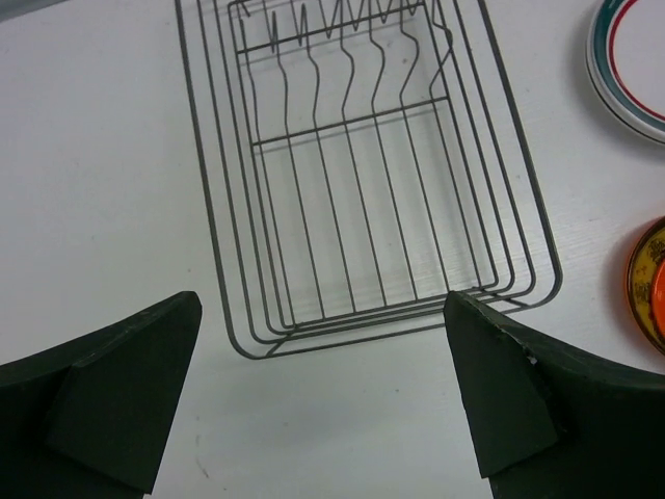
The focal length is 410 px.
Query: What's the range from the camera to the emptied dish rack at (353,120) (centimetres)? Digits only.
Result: 42.4
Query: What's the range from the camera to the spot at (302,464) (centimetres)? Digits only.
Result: 39.2
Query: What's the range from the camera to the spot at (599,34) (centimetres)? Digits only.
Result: 38.5
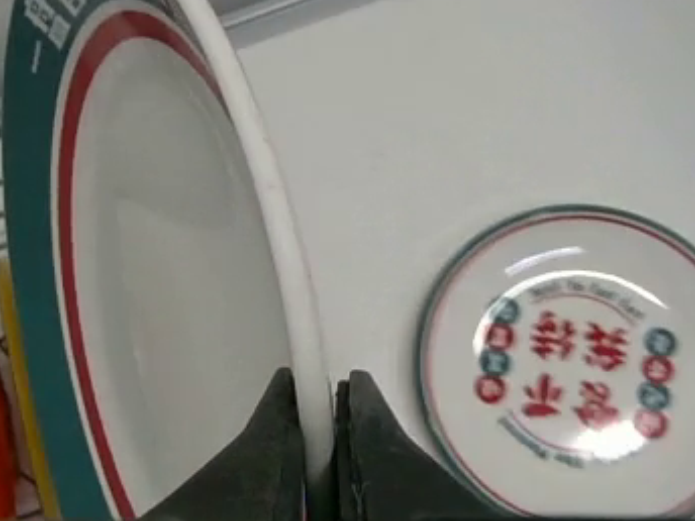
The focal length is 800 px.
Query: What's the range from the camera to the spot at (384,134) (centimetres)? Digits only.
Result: 53.5
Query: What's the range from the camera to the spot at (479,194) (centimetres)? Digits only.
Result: 51.7
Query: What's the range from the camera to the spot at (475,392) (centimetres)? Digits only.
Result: 46.9
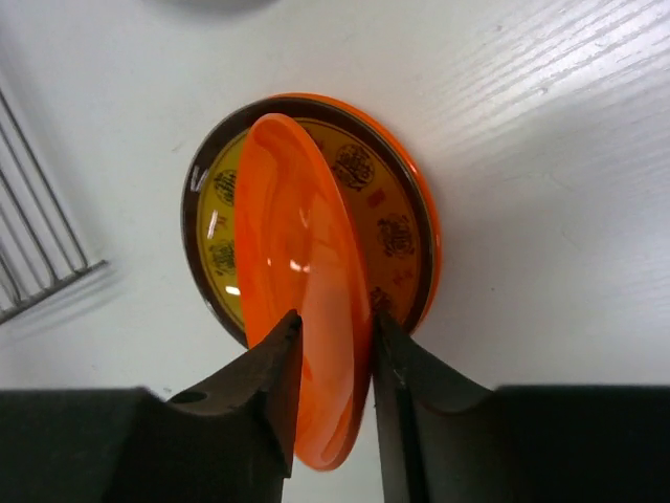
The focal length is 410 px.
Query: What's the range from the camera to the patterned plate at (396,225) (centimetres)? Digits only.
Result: 19.5
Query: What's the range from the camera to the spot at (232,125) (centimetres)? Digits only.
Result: 21.2
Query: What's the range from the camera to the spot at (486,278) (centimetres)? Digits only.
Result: 19.9
